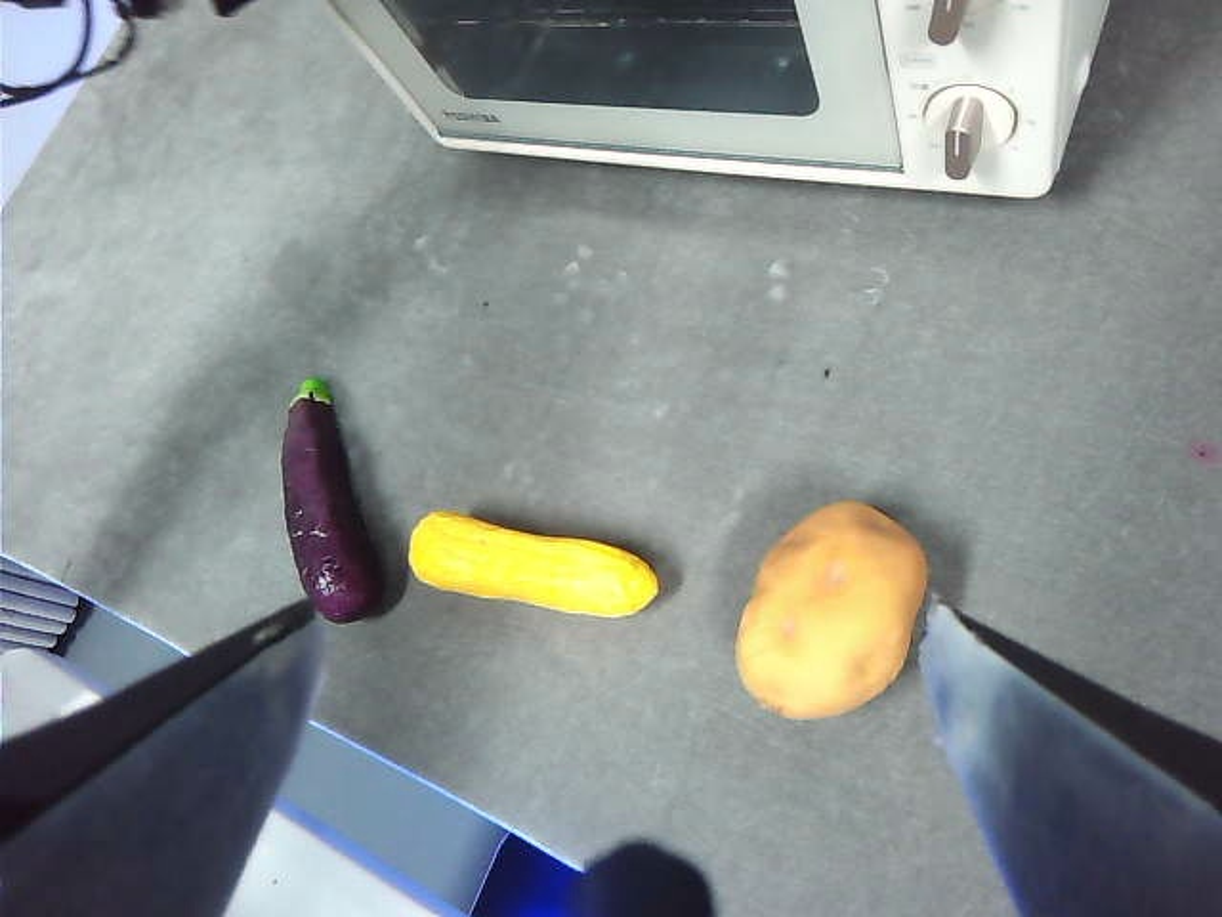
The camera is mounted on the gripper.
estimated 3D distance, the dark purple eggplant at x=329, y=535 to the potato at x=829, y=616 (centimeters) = 26.8
